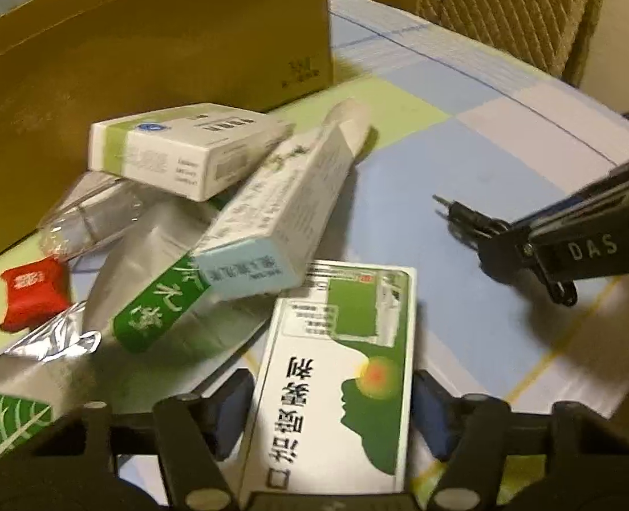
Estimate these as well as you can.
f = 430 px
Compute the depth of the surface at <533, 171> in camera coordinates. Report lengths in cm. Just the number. 27.0
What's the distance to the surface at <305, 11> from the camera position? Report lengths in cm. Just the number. 28.9
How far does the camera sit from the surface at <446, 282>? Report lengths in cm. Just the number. 21.3
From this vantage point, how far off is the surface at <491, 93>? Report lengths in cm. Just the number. 34.4
